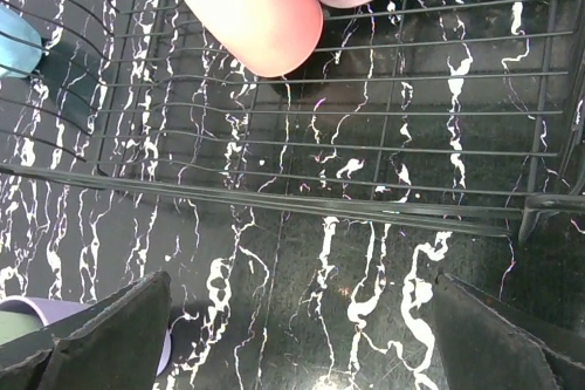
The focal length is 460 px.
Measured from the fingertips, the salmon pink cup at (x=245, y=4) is 22.9 cm away.
